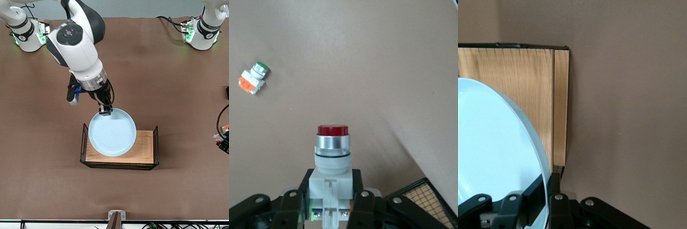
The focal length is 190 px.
How far off is the point at 579,141 from the plate seen at 482,152?
1: 15.9 cm
2: 30.3 cm
2
The point at 584,93 is how far from the camera?
1: 42.4 cm
2: 71.8 cm
3: 25.0 cm
4: 14.7 cm
1
Report the depth value at the plate seen at 482,152.
1: 18.4 cm
2: 4.2 cm
3: 8.8 cm
1
What is the distance between the camera and the point at 539,117?
1: 55.0 cm
2: 28.3 cm
2
Depth-wise, the point at 516,90 or the point at 574,69: which comes first?
1: the point at 516,90
2: the point at 574,69
1
Based on this photo, what's the distance between the point at 584,93 and the point at 681,139?
1: 16.5 cm
2: 24.0 cm
3: 11.3 cm
4: 35.0 cm
2
How far does the point at 539,117 sit from the point at 574,69?
1: 32.1 cm
2: 17.3 cm
2
